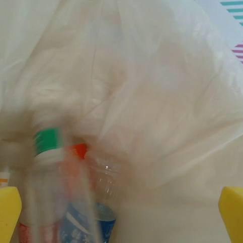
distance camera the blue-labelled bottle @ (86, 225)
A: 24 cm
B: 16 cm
A
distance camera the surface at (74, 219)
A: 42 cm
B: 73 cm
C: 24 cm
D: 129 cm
C
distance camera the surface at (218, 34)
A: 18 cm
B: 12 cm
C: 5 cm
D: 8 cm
B
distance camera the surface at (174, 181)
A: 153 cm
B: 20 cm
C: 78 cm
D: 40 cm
B
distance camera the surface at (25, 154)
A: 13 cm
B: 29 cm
B
